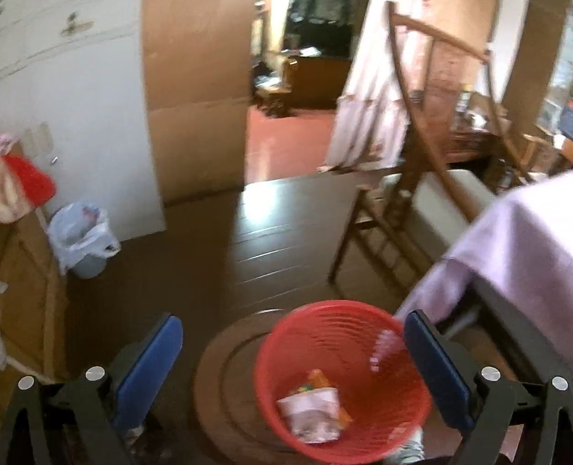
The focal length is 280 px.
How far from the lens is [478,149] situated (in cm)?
178.5

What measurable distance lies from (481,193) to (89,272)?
1.457 metres

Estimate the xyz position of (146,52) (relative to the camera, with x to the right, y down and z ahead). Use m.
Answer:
(-0.616, -0.787, 0.935)

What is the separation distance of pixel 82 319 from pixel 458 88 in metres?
1.537

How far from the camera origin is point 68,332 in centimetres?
74.6

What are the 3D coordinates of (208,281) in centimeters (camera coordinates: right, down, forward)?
(-29.9, 18.7, 104.1)

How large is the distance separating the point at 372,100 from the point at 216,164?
1.083 meters

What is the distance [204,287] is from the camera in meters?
1.019

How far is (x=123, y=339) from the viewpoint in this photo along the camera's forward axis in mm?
793

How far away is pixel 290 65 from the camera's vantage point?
8.933ft

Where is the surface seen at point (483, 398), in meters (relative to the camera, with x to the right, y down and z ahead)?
(0.054, 0.046, 0.053)

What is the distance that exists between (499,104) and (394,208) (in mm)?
2090

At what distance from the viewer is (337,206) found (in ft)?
4.943

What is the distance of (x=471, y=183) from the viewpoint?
0.815 meters

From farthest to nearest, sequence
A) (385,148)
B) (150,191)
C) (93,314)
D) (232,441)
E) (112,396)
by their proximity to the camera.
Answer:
(385,148), (150,191), (93,314), (232,441), (112,396)

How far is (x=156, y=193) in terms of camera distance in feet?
3.493

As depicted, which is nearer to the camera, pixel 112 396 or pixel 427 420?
pixel 112 396

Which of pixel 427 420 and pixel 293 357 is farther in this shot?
pixel 427 420

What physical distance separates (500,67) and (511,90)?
9.32 inches

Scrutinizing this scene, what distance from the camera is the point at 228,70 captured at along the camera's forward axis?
1.174 metres

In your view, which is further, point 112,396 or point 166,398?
point 166,398

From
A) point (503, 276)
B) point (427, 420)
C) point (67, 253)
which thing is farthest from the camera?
point (67, 253)

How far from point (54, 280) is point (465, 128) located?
8.409ft
